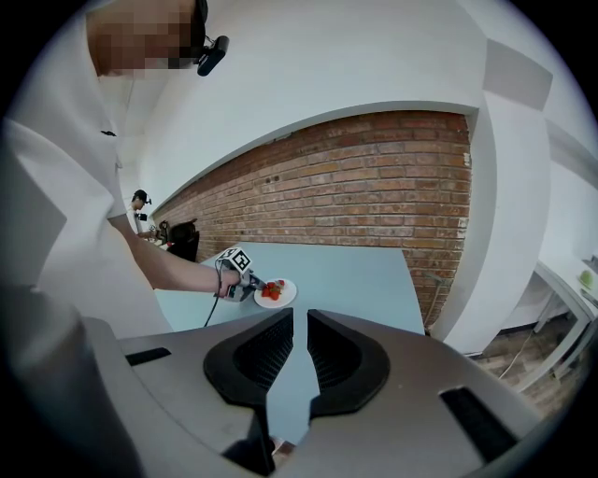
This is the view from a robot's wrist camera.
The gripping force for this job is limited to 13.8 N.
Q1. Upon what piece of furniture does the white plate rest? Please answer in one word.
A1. Table

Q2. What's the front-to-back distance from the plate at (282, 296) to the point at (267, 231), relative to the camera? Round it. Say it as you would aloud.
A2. fifty-four centimetres

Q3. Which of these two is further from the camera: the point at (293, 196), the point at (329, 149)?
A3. the point at (293, 196)

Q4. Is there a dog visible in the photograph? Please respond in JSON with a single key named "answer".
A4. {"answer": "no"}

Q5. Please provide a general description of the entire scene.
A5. A wide fisheye view shows a person in a white top reaching over a light blue table, where a white plate holds some red items. A gripper with black fingers occupies the foreground, and a brick section set into a white wall stands behind the table. Another person is visible in the background at the left, and part of a white table appears at the right.

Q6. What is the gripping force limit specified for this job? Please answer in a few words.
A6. 13.8 N

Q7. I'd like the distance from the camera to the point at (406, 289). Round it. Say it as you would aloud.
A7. thirty-nine centimetres

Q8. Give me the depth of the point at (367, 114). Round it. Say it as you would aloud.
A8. fifty centimetres

